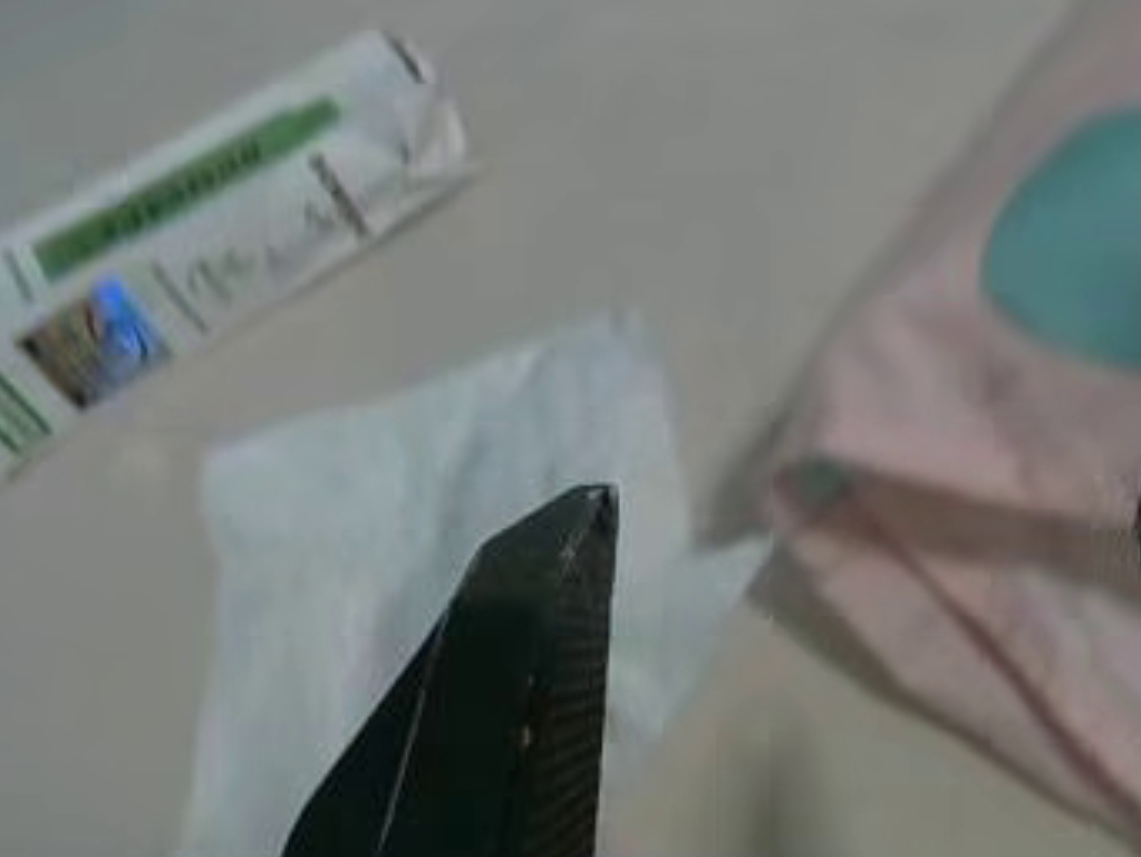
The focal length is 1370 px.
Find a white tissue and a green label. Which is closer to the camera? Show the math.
White tissue: at (349, 517), depth ≈ 28.1 cm
Green label: at (179, 192), depth ≈ 31.7 cm
Comparison: 28.1 < 31.7
Closer to the camera: white tissue
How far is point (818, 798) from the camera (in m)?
0.24
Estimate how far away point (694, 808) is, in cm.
24.4
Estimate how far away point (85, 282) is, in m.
0.30
